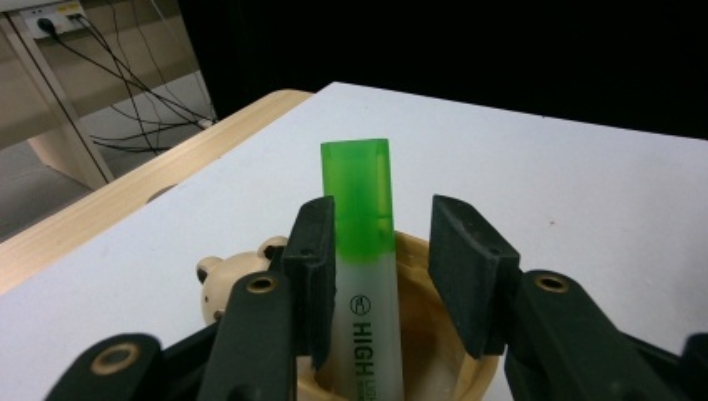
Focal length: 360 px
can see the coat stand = No.
pixel (483, 266) distance from viewpoint = 2.9 in.
range pixel (271, 209) to pixel (65, 40) = 55.5 in.
highlighter position in the image = (359, 251)
